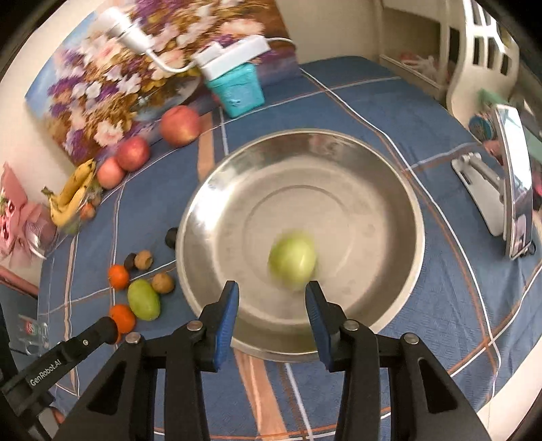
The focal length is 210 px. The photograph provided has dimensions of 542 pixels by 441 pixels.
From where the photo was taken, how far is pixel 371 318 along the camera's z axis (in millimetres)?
131

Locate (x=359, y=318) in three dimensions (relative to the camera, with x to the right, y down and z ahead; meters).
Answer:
(0.071, 0.068, 0.144)

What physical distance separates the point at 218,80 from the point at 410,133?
0.979ft

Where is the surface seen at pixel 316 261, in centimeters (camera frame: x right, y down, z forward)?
(4.3, 2.7, 18.8)

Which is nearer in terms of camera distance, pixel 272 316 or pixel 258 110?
pixel 272 316

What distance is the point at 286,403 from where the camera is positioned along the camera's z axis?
0.450 ft

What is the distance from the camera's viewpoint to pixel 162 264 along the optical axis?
0.776ft

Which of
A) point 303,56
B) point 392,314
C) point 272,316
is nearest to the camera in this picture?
point 392,314

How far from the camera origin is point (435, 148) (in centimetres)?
19.3

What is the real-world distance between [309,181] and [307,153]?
0.114 feet

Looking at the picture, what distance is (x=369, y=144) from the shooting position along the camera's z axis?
216 millimetres

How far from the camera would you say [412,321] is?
5.42 inches

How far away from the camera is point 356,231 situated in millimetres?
188

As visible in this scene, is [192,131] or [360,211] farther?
[192,131]

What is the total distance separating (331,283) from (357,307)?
0.105ft

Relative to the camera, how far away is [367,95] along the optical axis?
271mm

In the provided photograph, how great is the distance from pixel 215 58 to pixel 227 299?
34.0cm
